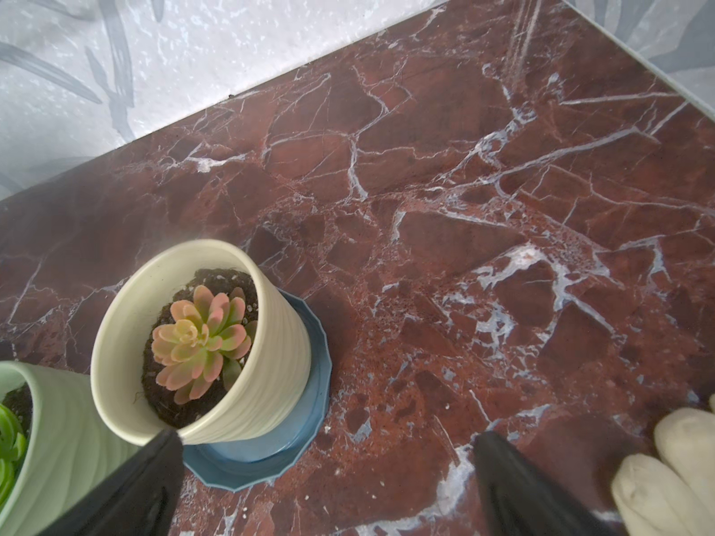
Give me the range from the camera to pixel (631, 73).

Approx. 30 cm.

Calculate the distance from pixel (456, 278) to pixel (368, 360).

Approx. 9 cm.

In the actual world, pixel (566, 253) is how far from pixel (631, 73)?

Approx. 19 cm.

What is the range offset of pixel (566, 253) behind pixel (589, 497)?

Approx. 6 cm.

Kindly provide the distance between pixel (589, 497) and pixel (84, 55).

Approx. 61 cm.

Is pixel (456, 278) more remote from the camera than pixel (84, 55)? (Y/N)

N.

What's the distance to pixel (368, 360) from the camera position?

Approx. 23 cm.

